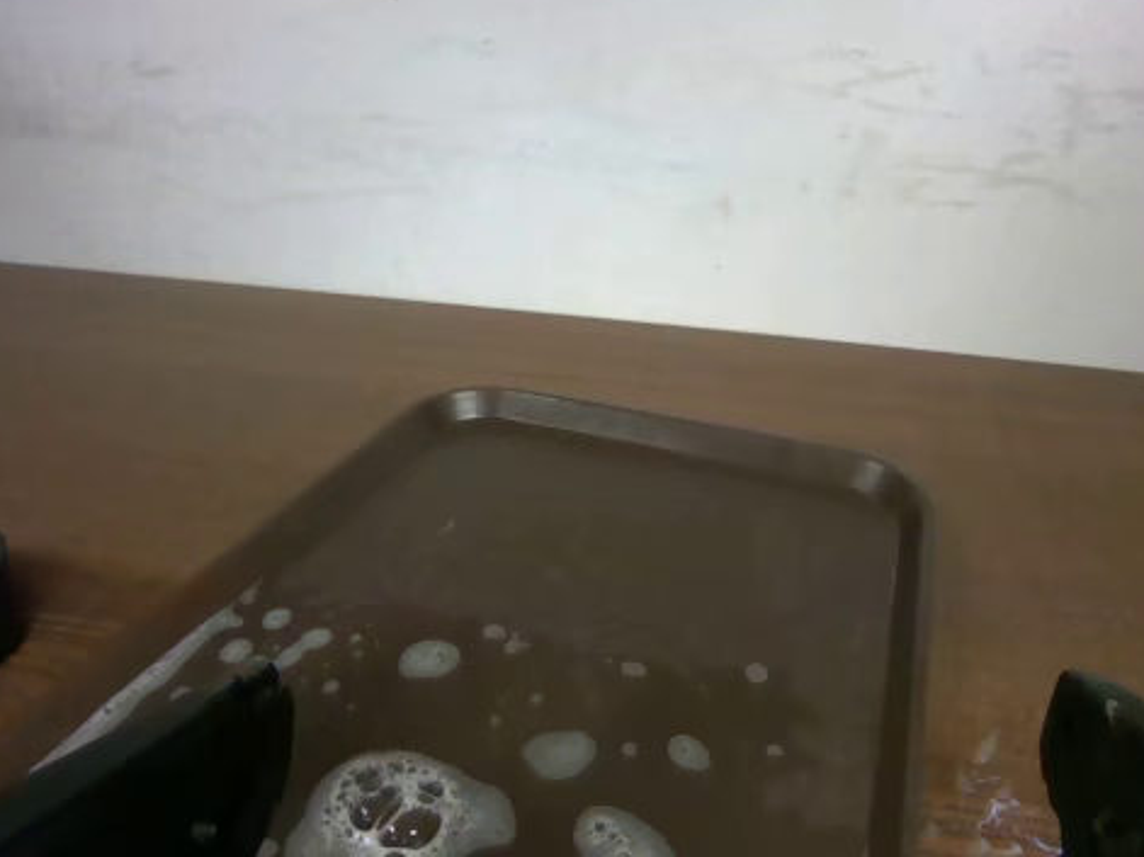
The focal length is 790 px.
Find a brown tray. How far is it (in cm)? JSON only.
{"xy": [678, 545], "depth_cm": 39.0}
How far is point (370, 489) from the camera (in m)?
0.424
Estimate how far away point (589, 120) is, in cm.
57.5
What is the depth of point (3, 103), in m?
0.642
